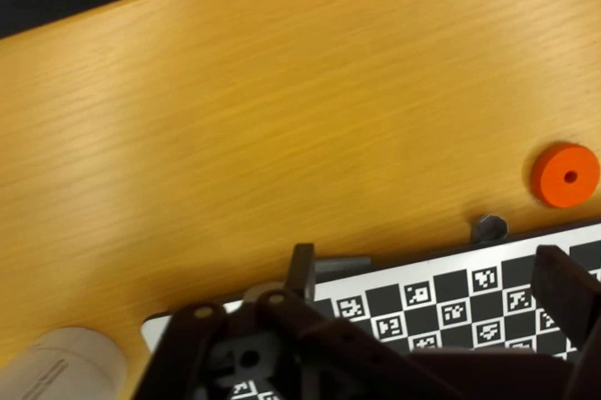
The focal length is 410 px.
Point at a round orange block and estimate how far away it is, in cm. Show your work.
Location: (565, 175)
Edge pixels: (531, 175), (600, 175)
Size in the image = 600 - 531 = 69 px
Actual size ~ 3.8 cm
Depth = focal length * actual size / size in the image = 410 * 3.8 / 69 = 22.6 cm
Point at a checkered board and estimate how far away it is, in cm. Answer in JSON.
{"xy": [451, 300], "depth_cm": 24.3}
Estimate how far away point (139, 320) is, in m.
0.25
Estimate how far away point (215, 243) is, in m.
0.24
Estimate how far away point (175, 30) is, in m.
0.20
